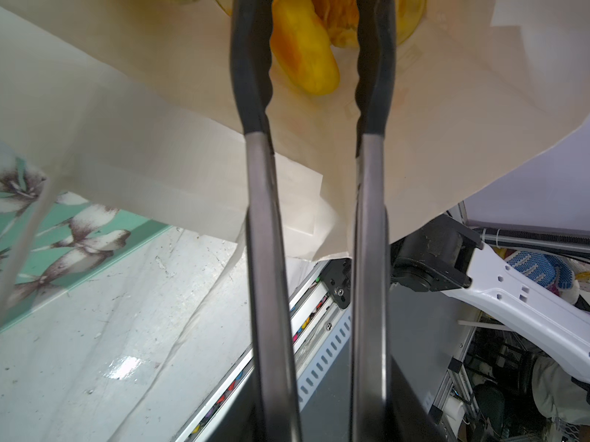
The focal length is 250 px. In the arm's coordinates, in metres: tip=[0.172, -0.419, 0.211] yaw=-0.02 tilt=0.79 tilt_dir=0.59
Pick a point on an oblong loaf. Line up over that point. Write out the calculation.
Oblong loaf: at (305, 57)
Going straight down, the gripper lands at: (196, 266)
Gap right in the picture ≈ 0.057 m
Gap up in the picture ≈ 0.162 m
Picture right, in the arm's axes = (cos(yaw), sin(yaw)) = (cos(-0.02), sin(-0.02)) = (1.000, -0.020)
Picture up, in the arm's axes = (-sin(yaw), cos(yaw)) = (0.020, 1.000)
Move = gap right × picture right + gap up × picture up = 0.057 × (1.000, -0.020) + 0.162 × (0.020, 1.000) = (0.060, 0.161) m
New position = tip + move = (0.172, -0.419) + (0.060, 0.161) = (0.232, -0.258) m
Distance to move = √(0.060² + 0.161²) = 0.172 m
Lined up before the move (within 0.02 m)? 0.172 ≥ 0.02, so no
